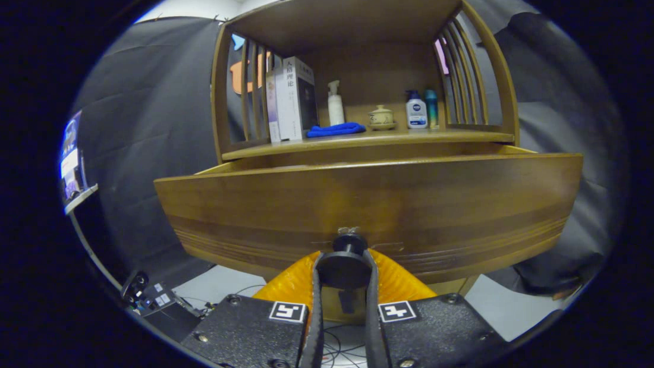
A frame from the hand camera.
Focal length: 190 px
the spot at pixel <299, 81> depth (from camera):
0.442 m
camera-to-spot at pixel <304, 217> distance:
0.138 m
farthest of the spot at pixel <475, 206> and the spot at pixel <213, 87>:
the spot at pixel <213, 87>
